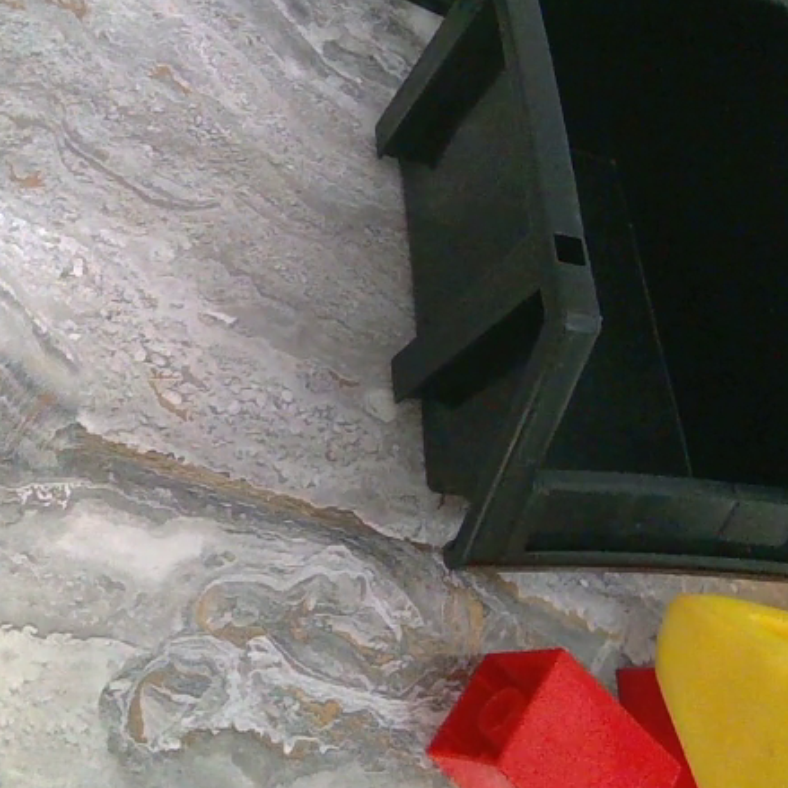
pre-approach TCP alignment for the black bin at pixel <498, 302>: right 1.7 inches and up 0.7 inches
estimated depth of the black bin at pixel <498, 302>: 6.2 inches
